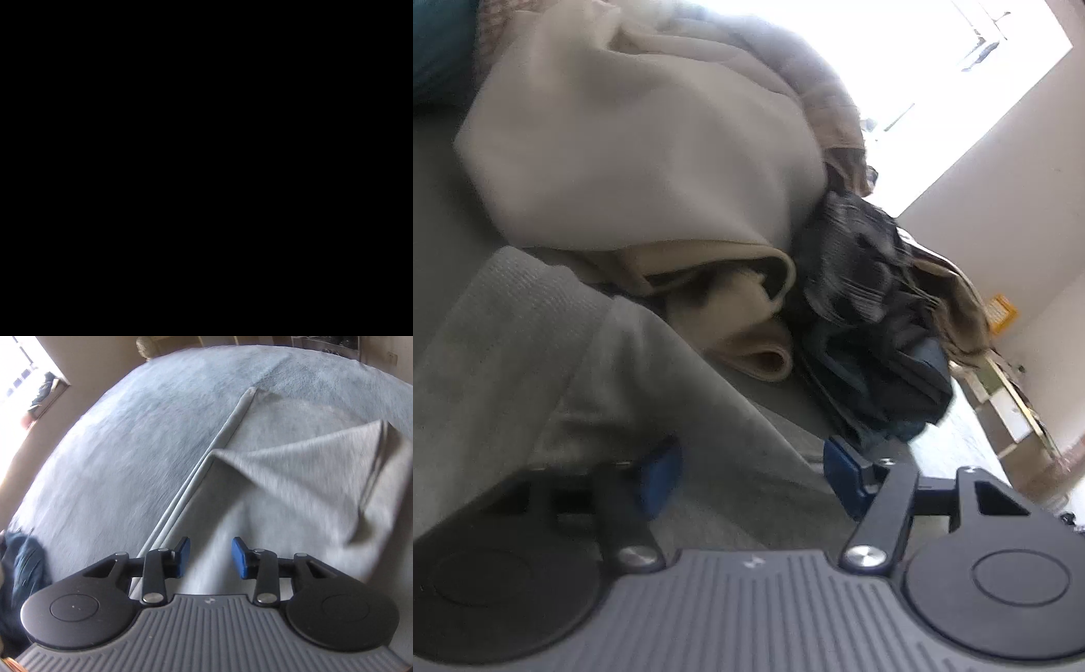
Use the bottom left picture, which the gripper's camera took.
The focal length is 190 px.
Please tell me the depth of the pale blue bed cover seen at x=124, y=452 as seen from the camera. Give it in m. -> 0.378 meters
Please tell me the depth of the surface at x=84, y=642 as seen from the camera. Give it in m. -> 0.032 meters
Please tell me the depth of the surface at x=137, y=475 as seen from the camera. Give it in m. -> 0.318 meters
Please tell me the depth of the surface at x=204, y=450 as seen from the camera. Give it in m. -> 0.288 meters
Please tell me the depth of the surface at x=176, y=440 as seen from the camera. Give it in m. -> 0.327 meters
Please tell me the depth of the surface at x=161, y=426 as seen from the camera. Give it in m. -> 0.376 meters
